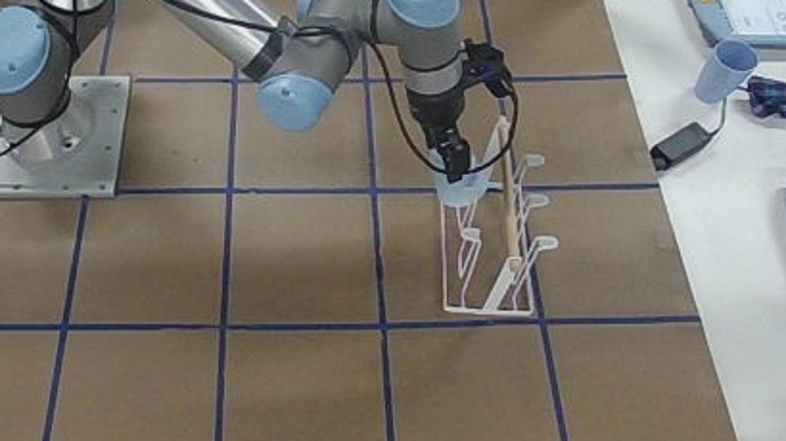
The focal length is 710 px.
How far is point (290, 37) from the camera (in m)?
0.775
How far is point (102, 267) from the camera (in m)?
1.115
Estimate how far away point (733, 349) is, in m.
1.119
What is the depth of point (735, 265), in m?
1.188
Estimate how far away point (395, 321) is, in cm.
106.1
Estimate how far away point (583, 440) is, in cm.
97.5
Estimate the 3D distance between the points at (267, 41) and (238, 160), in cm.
46.0
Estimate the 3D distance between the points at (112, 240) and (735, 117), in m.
1.173
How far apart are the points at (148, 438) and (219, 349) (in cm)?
15.6
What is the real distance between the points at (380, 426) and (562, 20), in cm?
86.8
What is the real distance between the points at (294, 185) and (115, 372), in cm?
41.2
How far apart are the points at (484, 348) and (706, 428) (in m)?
0.314
